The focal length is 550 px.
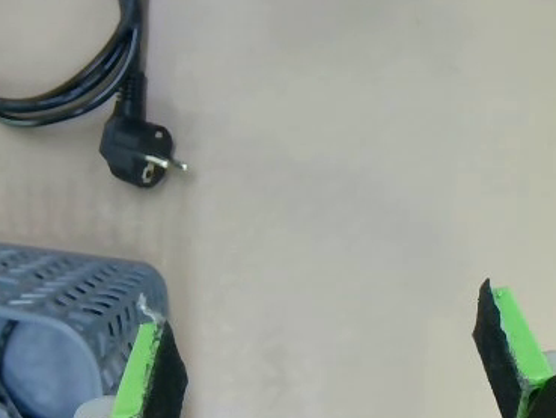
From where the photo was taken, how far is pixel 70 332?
0.219 metres

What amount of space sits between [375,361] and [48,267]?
0.210m

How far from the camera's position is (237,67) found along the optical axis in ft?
1.033

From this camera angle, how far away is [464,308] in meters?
0.324

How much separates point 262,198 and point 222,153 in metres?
0.036

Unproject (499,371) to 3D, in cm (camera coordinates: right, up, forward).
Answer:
(5.2, -3.9, 11.9)

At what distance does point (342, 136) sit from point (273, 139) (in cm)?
4.1

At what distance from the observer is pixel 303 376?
0.345m

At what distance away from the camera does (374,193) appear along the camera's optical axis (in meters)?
0.318

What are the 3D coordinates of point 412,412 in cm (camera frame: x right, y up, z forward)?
(8.7, -13.7, 34.1)

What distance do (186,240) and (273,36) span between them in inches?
5.29

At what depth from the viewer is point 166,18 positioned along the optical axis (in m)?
0.315

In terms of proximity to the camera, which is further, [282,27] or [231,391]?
[231,391]

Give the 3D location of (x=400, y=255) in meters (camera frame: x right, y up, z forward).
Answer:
(0.073, -0.029, 0.323)

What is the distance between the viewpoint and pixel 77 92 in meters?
0.312

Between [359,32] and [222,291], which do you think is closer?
[359,32]

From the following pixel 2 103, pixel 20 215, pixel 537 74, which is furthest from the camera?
pixel 20 215

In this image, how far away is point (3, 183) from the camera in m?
0.348

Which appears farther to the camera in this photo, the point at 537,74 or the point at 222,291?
the point at 222,291

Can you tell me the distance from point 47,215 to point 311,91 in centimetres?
19.3

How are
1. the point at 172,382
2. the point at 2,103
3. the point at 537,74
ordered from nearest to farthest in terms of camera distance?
the point at 172,382 → the point at 537,74 → the point at 2,103

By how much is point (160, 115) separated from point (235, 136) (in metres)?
0.049

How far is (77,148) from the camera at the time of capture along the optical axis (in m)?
0.336
